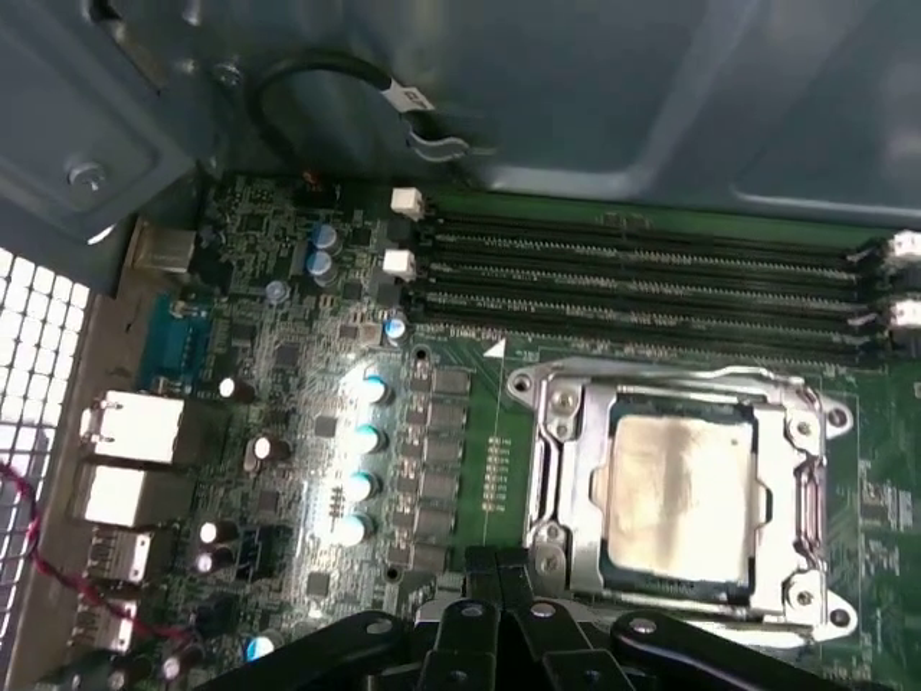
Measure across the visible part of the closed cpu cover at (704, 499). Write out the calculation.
Physical size ≈ 8.4 cm
Endpoints: (528, 489), (825, 506)
Size in pixels = √((825 − 528)² + (506 − 489)²) = 297 px
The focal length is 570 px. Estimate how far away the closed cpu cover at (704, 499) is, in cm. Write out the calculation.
Depth = focal length × physical size ÷ size in pixels = 570 × 8.4 ÷ 297 = 16.1 cm
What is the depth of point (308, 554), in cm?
16.9
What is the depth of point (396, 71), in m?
0.14
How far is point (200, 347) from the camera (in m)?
0.18
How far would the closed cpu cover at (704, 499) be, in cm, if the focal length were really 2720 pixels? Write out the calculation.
Depth = focal length × physical size ÷ size in pixels = 2720 × 8.4 ÷ 297 = 76.9 cm
